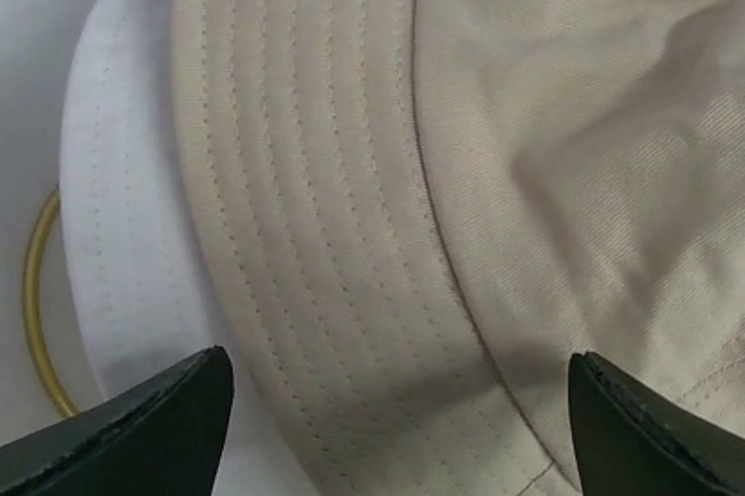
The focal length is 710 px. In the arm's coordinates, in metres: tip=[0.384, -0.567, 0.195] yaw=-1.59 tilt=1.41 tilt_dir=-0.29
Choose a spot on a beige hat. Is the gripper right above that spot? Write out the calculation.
Beige hat: pixel (612, 118)
Going straight down, the gripper lands at: (378, 365)
Gap right in the image ≈ 0.009 m
Gap up in the image ≈ 0.051 m
Image right, in the arm's axes = (cos(yaw), sin(yaw)) = (cos(-1.59), sin(-1.59)) = (-0.019, -1.000)
Image up, in the arm's axes = (-sin(yaw), cos(yaw)) = (1.000, -0.019)
Move = gap right · image right + gap up · image up = 0.009 · (-0.019, -1.000) + 0.051 · (1.000, -0.019) = (0.051, -0.010) m
New position = tip + move = (0.384, -0.567) + (0.051, -0.010) = (0.435, -0.577) m
Length of the move = √(0.051² + (-0.010)²) = 0.052 m
Lined up (within 0.02 m)? 0.052 ≥ 0.02, so no
